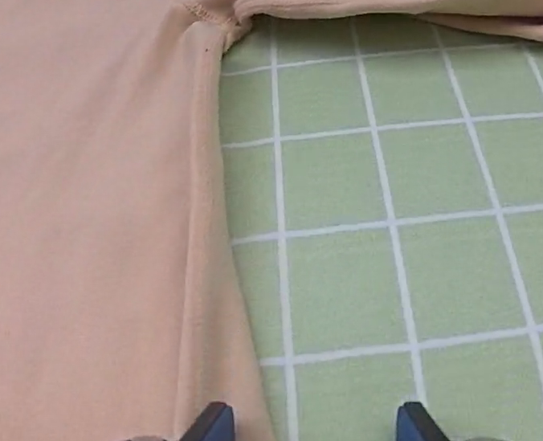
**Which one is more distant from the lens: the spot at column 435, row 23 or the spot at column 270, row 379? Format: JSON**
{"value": "spot at column 435, row 23"}

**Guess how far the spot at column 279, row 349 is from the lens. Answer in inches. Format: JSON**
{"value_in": 7.2}

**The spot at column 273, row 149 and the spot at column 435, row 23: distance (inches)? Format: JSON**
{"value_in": 4.3}

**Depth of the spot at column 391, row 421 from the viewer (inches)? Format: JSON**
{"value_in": 6.4}

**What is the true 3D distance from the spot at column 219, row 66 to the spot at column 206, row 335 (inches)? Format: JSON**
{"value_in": 5.3}

